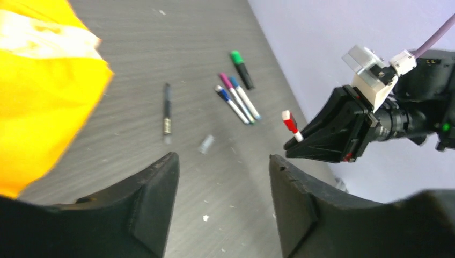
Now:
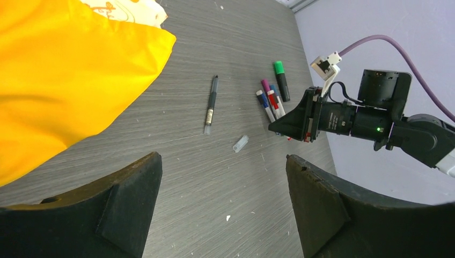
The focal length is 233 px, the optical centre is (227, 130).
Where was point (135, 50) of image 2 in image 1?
[65, 84]
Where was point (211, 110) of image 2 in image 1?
[168, 120]
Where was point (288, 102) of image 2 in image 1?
[252, 89]
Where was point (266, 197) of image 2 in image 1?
[244, 188]
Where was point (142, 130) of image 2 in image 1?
[96, 157]
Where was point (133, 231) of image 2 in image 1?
on the gripper
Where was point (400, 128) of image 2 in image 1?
moved
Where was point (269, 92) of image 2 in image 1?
[229, 85]
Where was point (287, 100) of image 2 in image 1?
[250, 87]
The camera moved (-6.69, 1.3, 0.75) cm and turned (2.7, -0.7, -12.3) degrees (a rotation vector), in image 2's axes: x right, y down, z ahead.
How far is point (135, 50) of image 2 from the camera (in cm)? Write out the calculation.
Same point in image 1: (65, 84)
Lens distortion: small
With the camera's turn undone = (65, 84) rotated by (-2.7, 0.7, 12.3) degrees = (83, 63)
Parallax in x = 83 − 135 = -52 px
Pixels from centre = 83 − 227 = -144 px
Depth = (focal length × move right − pixels from centre × move ahead) / parallax = (233 × (-6.69) − (-144) × 0.75) / (-52) = (-1558.77 − (-108)) / (-52) = -1450.77 / (-52) = 27.9 cm
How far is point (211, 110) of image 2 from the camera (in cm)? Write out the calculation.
Same point in image 1: (168, 120)
Lens distortion: small
With the camera's turn undone = (168, 120) rotated by (-2.7, 0.7, 12.3) degrees = (173, 119)
Parallax in x = 173 − 211 = -38 px
Pixels from centre = 173 − 227 = -54 px
Depth = (focal length × move right − pixels from centre × move ahead) / parallax = (233 × (-6.69) − (-54) × 0.75) / (-38) = (-1558.77 − (-40.5)) / (-38) = -1518.27 / (-38) = 40.0 cm
